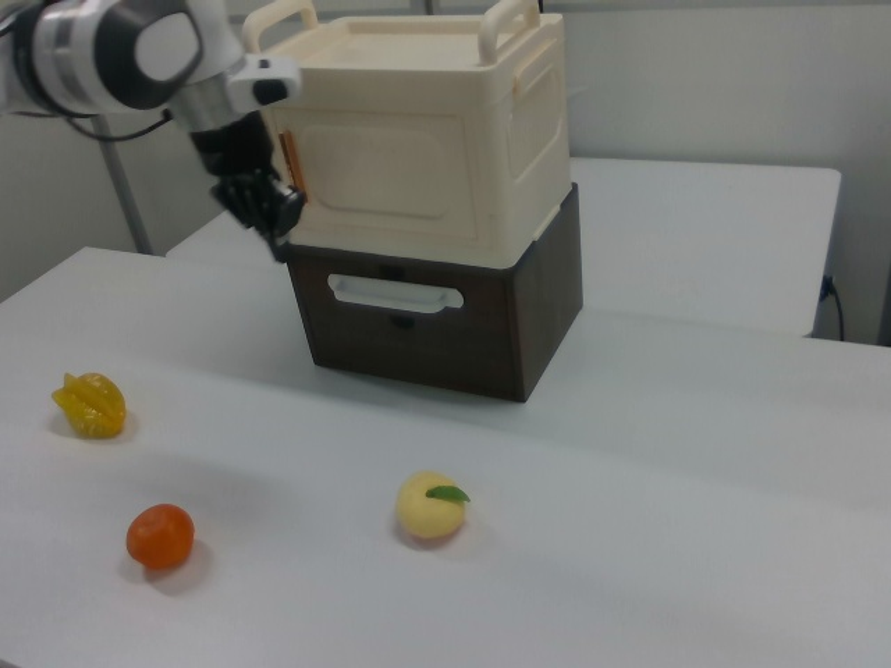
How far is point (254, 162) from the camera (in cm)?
85.3
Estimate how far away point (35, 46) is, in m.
0.707
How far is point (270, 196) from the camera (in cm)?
88.3
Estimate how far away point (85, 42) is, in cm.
68.0
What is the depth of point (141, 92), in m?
0.709
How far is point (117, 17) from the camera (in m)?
0.684
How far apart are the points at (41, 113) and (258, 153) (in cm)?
19.9
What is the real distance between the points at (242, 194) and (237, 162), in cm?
6.3
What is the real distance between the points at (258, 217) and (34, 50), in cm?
27.0
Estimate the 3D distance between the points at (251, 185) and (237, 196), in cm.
2.7
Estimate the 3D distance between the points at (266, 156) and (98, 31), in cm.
21.7
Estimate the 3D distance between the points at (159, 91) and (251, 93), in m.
0.110
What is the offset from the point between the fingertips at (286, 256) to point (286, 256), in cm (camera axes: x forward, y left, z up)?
-1.6, -0.3, -0.1
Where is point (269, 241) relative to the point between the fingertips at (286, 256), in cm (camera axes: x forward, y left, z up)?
-2.3, 1.4, 1.5
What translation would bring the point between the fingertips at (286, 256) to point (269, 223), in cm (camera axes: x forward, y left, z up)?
-5.0, 0.9, 3.1
